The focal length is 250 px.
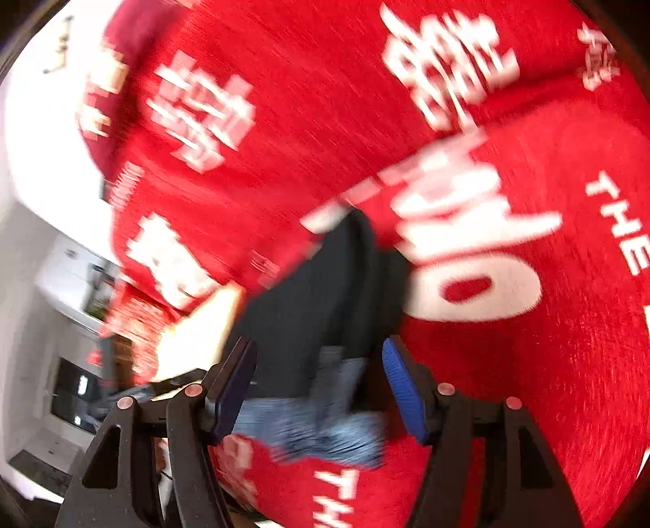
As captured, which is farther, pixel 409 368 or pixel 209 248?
pixel 209 248

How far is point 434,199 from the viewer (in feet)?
0.82

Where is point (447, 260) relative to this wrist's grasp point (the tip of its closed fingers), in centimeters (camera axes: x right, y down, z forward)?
(10.8, -5.1, 6.4)

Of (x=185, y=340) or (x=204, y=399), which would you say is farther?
(x=185, y=340)

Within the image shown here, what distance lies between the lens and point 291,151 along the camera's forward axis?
363 mm

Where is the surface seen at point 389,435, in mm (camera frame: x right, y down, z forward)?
(50, 114, 150)

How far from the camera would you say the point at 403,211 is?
281 millimetres

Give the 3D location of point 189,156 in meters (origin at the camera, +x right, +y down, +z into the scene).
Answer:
(-0.281, -0.262, 0.447)

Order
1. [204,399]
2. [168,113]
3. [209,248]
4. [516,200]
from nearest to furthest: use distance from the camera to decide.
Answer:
[204,399] < [516,200] < [168,113] < [209,248]

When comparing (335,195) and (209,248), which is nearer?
(335,195)

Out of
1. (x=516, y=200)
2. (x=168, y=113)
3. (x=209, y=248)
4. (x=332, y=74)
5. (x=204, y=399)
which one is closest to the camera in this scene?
(x=204, y=399)

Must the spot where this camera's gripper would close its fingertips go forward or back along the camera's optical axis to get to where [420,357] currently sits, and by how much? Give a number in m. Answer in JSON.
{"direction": "forward", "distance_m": 0.038}

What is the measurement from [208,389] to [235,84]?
45.4 centimetres

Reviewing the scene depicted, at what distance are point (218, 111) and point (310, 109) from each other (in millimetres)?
192

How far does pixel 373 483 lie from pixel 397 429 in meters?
0.05

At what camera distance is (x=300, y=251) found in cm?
46.8

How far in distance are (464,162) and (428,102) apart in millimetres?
99

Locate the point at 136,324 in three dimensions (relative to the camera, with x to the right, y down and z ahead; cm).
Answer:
(-73.2, 18.9, 79.7)

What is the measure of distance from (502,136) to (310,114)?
0.27 metres

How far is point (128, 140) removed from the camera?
0.45 m

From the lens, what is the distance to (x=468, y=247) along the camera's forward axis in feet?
0.60

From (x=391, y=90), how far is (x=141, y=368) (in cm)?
108.9

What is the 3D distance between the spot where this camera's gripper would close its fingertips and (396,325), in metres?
0.09

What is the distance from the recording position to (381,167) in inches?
13.91

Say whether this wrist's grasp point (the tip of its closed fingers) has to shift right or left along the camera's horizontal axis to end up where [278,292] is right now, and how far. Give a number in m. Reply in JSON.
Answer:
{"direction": "left", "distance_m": 0.055}

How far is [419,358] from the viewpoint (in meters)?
0.17

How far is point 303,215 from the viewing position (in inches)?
17.72
